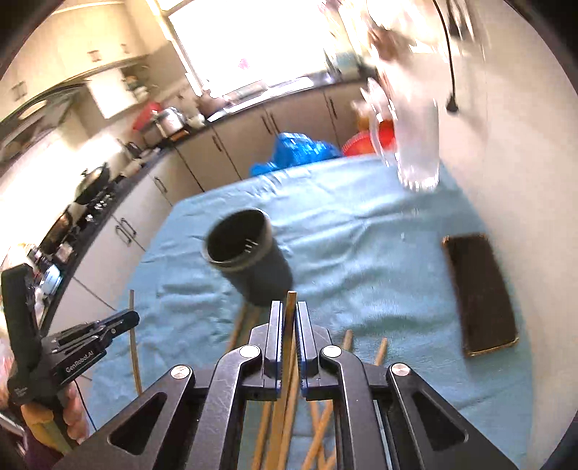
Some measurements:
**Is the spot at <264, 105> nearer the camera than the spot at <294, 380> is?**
no

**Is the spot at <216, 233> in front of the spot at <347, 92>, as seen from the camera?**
yes

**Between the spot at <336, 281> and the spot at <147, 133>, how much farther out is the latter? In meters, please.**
The gap is 0.973 m.

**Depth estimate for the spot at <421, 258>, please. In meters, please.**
0.248 m or so.

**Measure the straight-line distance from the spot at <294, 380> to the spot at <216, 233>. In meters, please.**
Close to 0.189 m.

